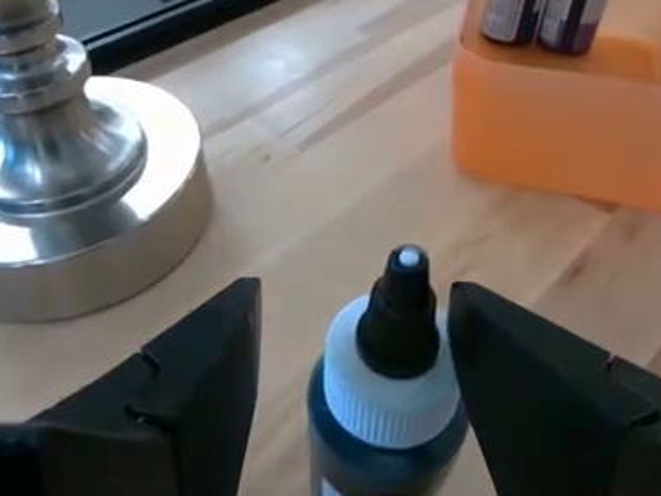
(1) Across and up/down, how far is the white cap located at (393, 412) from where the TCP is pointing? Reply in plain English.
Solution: The gripper is lined up with the white cap located at (393, 412) once it moves 0.5cm right and 1.5cm down.
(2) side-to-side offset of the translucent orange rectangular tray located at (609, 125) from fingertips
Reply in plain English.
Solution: Measured left/right from the fingertips, the translucent orange rectangular tray sits 11.3cm right.
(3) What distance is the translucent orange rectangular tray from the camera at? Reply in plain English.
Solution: The camera sees the translucent orange rectangular tray at a depth of 24.2cm.
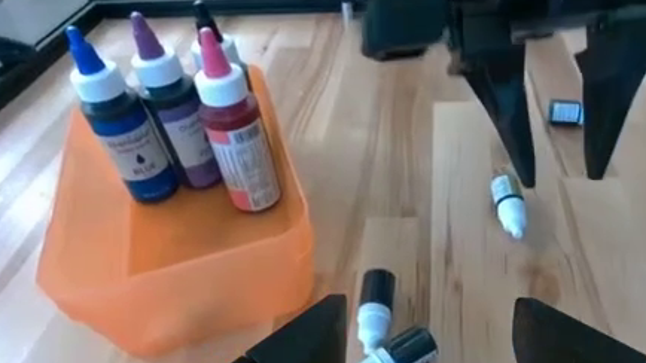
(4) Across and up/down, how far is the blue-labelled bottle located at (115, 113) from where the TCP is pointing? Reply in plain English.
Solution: The gripper is lined up with the blue-labelled bottle located at (115, 113) once it moves 18.2cm left and 2.8cm up.
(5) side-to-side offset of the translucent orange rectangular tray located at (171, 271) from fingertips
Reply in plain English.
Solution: Measured left/right from the fingertips, the translucent orange rectangular tray sits 11.1cm left.
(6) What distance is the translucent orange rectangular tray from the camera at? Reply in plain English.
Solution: The camera sees the translucent orange rectangular tray at a depth of 21.6cm.
